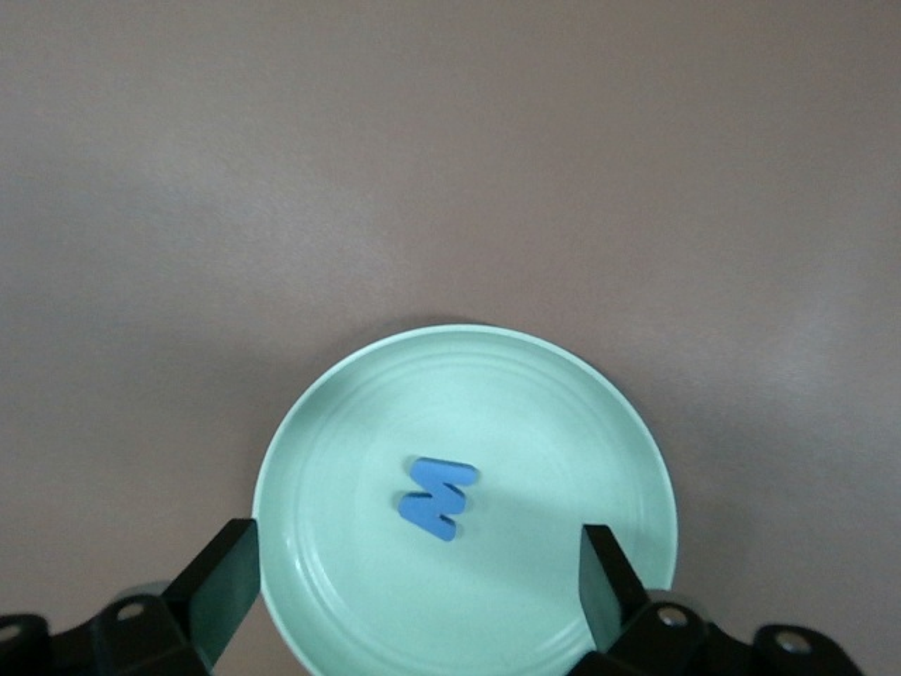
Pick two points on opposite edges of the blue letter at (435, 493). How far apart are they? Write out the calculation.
Actual size ≈ 3.7 cm
Endpoints: (422, 529), (448, 460)
Apparent size = √((448 − 422)² + (529 − 460)²) = 74 px
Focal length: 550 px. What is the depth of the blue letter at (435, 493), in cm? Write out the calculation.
Distance = focal length × actual size ÷ apparent size = 550 × 3.7 ÷ 74 = 27.5 cm
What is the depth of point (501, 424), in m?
0.272
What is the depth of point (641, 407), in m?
0.277
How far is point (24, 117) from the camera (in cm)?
27.9
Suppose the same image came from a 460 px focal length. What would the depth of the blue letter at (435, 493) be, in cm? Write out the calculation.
Distance = focal length × actual size ÷ apparent size = 460 × 3.7 ÷ 74 = 23.0 cm
